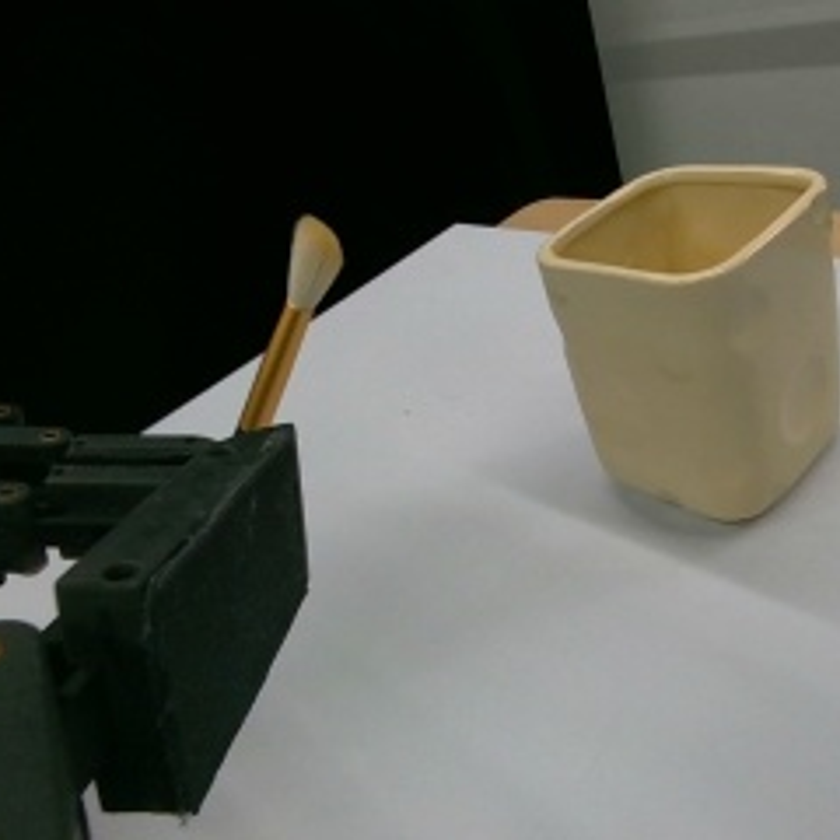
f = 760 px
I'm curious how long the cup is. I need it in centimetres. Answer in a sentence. In the real world, the longest dimension of the cup is about 13.4 cm.
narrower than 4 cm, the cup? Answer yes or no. no
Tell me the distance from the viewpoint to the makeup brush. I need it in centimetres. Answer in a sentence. The scene depth at the makeup brush is 17.8 cm.
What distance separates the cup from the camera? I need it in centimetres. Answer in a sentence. The estimated depth of the cup from the camera is 24.4 cm.
